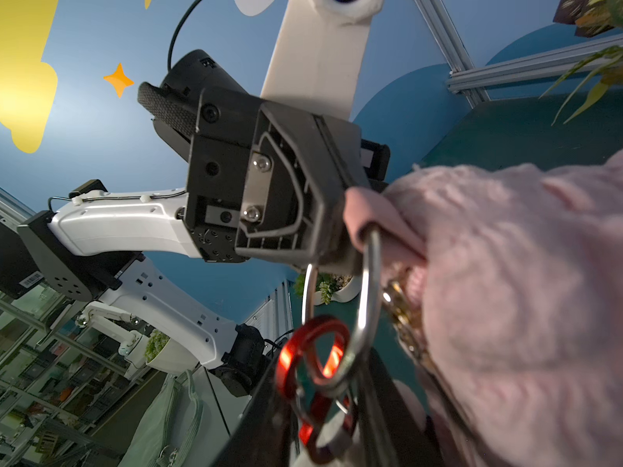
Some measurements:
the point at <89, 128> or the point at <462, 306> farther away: The point at <89, 128>
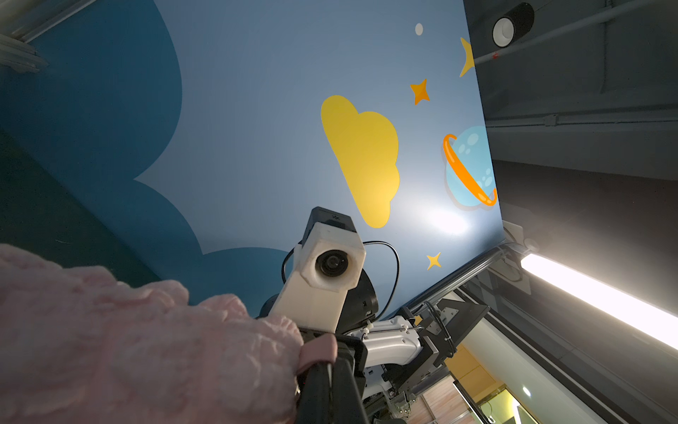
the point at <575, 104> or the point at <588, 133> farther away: The point at <575, 104>
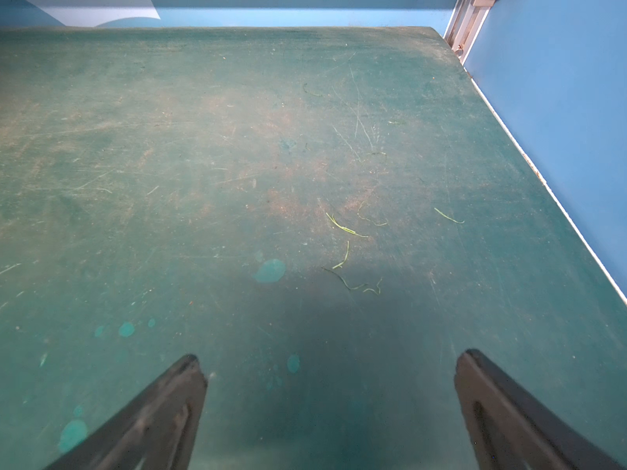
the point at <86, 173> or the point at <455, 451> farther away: The point at <86, 173>
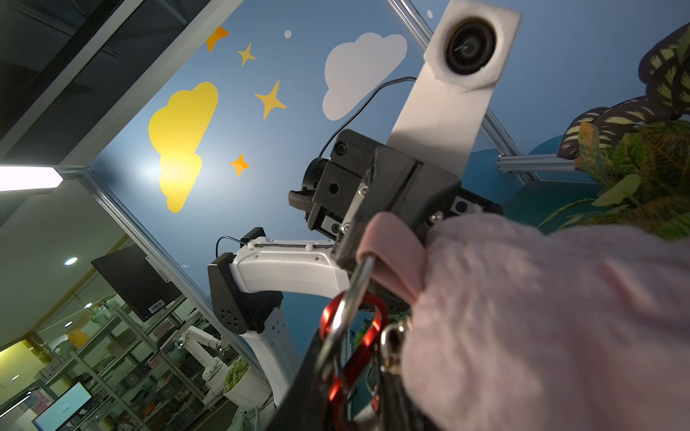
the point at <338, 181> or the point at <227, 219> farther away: The point at <227, 219>
